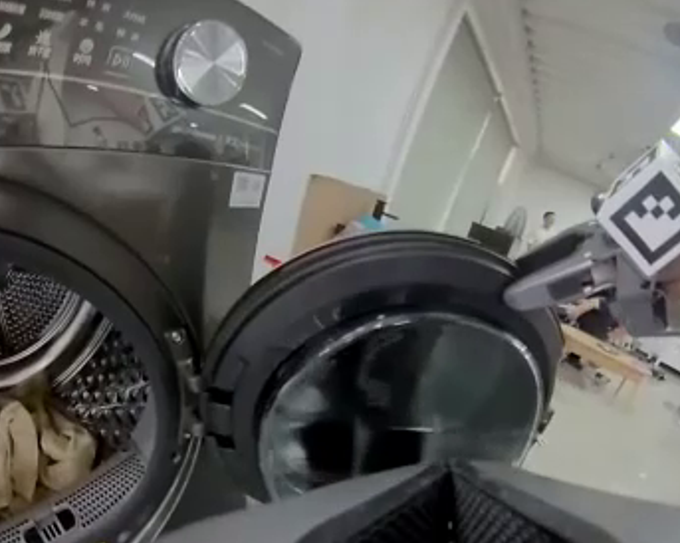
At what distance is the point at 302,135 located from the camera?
1.22m

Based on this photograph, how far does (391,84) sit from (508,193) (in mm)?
3976

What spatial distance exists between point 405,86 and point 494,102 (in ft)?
7.04

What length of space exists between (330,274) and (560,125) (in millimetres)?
4637

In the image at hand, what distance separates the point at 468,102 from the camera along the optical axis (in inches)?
98.75

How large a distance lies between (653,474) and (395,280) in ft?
8.21

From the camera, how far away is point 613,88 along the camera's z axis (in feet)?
6.34

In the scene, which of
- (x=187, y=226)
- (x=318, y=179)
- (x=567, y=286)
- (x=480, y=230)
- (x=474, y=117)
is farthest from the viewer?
(x=474, y=117)

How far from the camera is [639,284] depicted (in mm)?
156

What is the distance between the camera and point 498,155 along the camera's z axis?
3867 millimetres

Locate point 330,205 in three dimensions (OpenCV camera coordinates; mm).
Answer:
(-53, -319, 1485)

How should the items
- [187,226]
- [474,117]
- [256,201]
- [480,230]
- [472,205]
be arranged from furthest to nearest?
1. [472,205]
2. [474,117]
3. [480,230]
4. [256,201]
5. [187,226]

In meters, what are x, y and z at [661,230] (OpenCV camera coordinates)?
(0.217, -0.040, 0.132)

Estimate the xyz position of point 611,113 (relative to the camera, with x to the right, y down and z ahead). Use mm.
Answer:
(2774, -1933, 2274)

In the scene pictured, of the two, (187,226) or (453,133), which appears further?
(453,133)

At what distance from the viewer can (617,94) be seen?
1963 millimetres

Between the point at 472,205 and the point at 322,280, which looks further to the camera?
the point at 472,205

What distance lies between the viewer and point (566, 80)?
2.34 meters

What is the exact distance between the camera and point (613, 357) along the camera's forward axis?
64.99 inches

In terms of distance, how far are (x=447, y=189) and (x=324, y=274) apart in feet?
9.96

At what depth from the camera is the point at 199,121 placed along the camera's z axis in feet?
0.78

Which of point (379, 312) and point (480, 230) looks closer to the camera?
point (379, 312)

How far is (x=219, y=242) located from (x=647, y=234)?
14.46 inches
